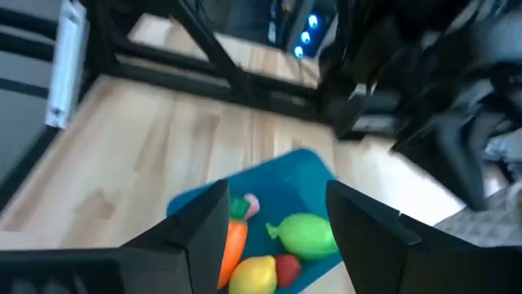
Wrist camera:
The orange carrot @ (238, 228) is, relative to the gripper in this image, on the left.
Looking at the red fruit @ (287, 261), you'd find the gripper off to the left in this shot.
